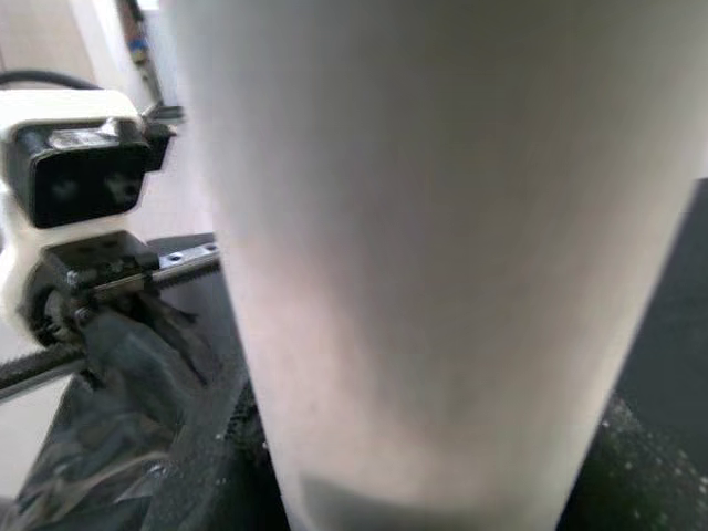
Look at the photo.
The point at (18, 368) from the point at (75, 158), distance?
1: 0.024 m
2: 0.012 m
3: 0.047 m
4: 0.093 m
4: 0.093 m
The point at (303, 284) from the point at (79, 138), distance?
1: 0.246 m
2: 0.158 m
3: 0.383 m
2: 0.158 m
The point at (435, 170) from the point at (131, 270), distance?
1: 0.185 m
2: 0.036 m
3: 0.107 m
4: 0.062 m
1: 0.185 m
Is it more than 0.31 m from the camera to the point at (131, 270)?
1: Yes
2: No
2: No
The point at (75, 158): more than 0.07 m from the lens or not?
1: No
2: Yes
2: Yes
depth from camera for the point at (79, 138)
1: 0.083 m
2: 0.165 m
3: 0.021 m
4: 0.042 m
2: 0.165 m
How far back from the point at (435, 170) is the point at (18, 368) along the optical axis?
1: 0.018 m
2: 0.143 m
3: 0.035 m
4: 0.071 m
2: 0.143 m
